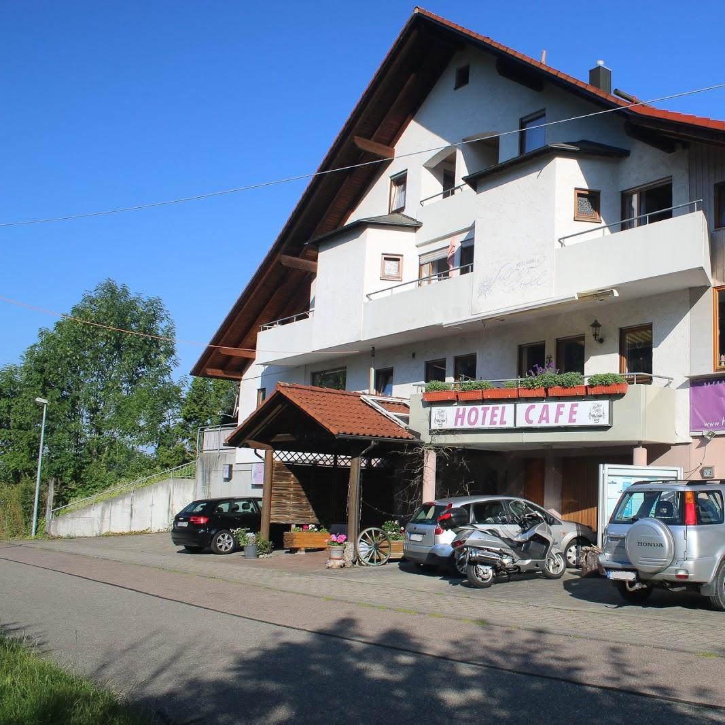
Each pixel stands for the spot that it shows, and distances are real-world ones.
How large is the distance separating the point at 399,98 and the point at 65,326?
34.9 m

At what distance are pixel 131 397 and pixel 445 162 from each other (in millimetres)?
34750

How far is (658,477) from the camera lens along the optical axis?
54.3 ft

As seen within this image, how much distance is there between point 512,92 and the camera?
76.4ft

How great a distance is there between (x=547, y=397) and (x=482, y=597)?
600cm

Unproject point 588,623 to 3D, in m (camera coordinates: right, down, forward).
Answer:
(2.99, 3.46, 10.87)

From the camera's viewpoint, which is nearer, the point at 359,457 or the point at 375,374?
the point at 359,457

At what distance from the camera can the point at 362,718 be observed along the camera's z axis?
6.39 metres

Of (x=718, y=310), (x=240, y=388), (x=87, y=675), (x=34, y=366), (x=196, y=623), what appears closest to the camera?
(x=87, y=675)

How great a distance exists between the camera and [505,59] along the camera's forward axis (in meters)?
22.0

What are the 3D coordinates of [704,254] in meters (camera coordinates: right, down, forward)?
(6.95, -2.19, 16.64)

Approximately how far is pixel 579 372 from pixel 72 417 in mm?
41929

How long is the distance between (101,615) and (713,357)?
12.8m

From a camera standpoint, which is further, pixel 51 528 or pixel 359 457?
pixel 51 528

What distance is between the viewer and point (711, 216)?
1752 cm

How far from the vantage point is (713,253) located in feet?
57.1

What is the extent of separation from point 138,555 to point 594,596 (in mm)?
14338

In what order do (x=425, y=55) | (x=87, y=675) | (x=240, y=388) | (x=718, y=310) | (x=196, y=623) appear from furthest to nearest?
1. (x=240, y=388)
2. (x=425, y=55)
3. (x=718, y=310)
4. (x=196, y=623)
5. (x=87, y=675)

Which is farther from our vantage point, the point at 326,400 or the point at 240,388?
the point at 240,388

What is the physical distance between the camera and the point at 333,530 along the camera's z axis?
845 inches

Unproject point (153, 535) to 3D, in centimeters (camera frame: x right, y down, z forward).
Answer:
(-830, 686, 3262)

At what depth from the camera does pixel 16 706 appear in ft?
20.3

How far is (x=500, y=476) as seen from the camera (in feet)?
74.0
